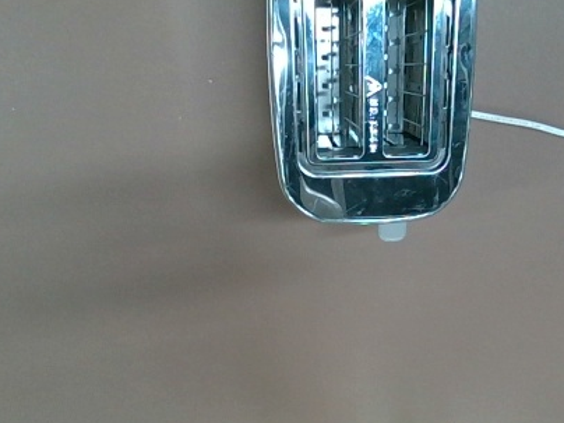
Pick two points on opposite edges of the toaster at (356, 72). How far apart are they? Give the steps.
Actual size ≈ 15.5 cm
Edges: (268, 72), (473, 72)
Apparent size = 473 - 268 = 205 px
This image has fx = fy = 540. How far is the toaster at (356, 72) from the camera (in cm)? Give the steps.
Depth = focal length · actual size / apparent size = 540 · 15.5 / 205 = 40.8 cm
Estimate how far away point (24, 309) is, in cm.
63.3
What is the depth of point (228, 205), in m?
0.609
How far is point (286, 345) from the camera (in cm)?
66.7
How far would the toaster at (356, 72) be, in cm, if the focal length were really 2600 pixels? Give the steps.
Depth = focal length · actual size / apparent size = 2600 · 15.5 / 205 = 196.6 cm
